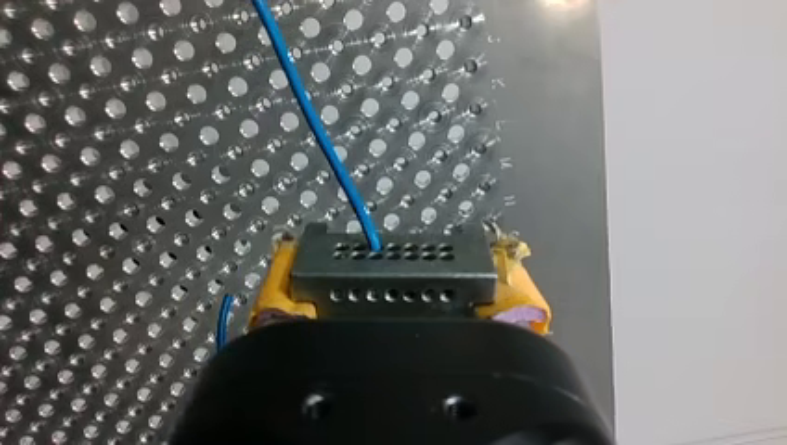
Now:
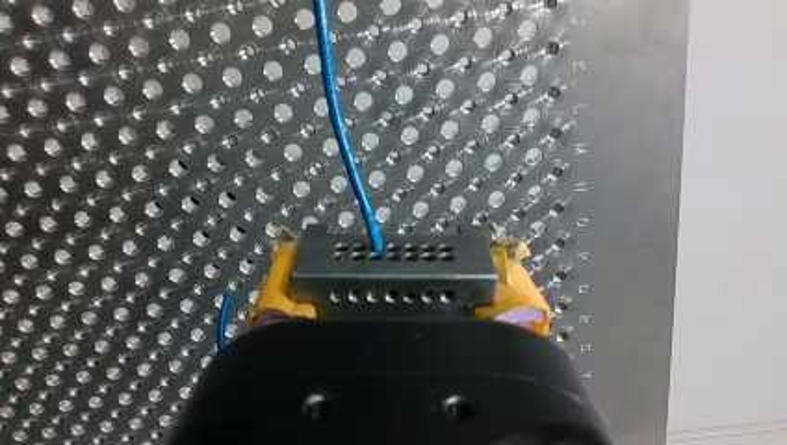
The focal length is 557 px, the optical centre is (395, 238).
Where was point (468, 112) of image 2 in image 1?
[434, 123]
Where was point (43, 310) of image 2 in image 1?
out of view
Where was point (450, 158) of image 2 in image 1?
[418, 169]
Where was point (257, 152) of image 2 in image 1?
[225, 168]
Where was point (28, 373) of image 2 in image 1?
out of view
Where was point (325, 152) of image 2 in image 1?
[294, 167]
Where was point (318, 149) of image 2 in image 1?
[286, 163]
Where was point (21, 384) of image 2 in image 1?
out of view
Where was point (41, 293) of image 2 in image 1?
out of view
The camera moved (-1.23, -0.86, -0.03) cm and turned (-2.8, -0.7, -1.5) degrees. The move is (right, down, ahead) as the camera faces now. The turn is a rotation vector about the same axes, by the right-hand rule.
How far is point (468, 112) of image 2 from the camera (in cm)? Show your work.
Match in image 1: (434, 123)
Lens distortion: small
Corrected for the turn = (434, 123) rotated by (2.8, 0.7, 1.5) degrees = (445, 95)
Parallax in x = 445 - 468 = -23 px
Pixels from centre = 445 - 395 = 50 px
Depth = (focal length × move right - pixels from centre × move ahead) / parallax = (557 × (-1.23) - 50 × (-0.03)) / (-23) = (-685.11 - (-1.5)) / (-23) = -683.61 / (-23) = 29.7 cm
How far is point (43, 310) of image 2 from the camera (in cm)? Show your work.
Match in image 1: out of view, so can't triangulate
Depth by eye ≈ 33.0 cm
